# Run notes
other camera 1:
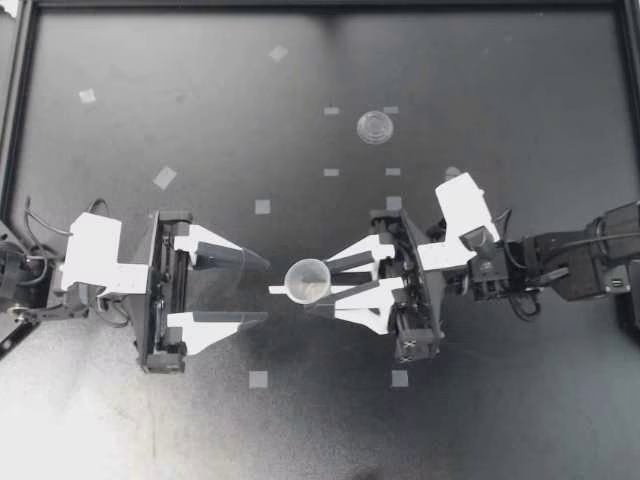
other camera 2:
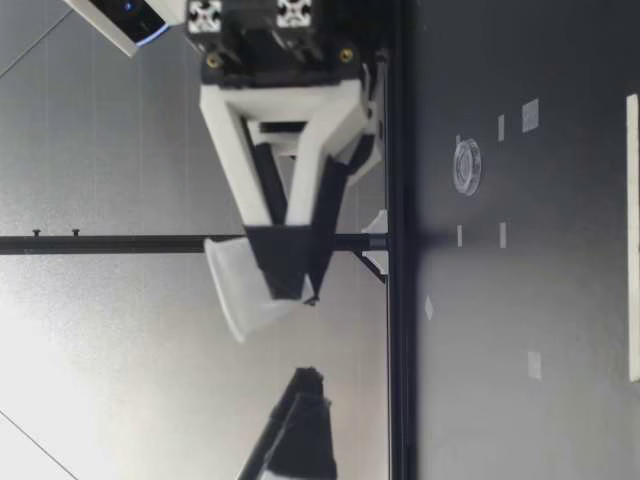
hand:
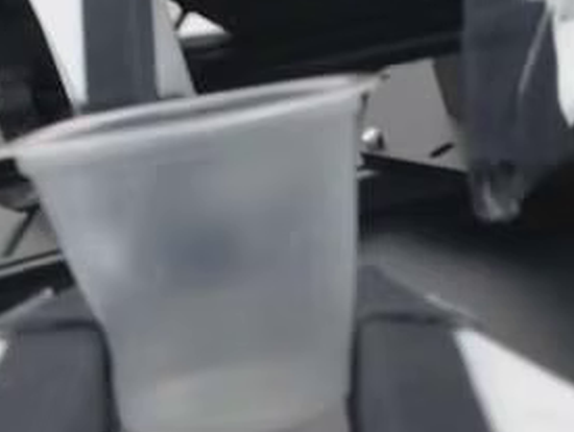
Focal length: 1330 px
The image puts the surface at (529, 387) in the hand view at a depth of 89 millimetres.
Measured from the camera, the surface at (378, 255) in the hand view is 551 millimetres away.
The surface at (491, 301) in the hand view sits 490 millimetres from the camera.
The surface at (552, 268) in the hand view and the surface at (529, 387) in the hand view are 416 millimetres apart.
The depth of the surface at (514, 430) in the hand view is 81 millimetres.
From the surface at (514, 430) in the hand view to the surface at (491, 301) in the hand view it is 414 millimetres.
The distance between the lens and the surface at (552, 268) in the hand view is 496 millimetres.
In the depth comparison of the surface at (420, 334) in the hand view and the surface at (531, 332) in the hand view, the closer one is the surface at (420, 334) in the hand view.
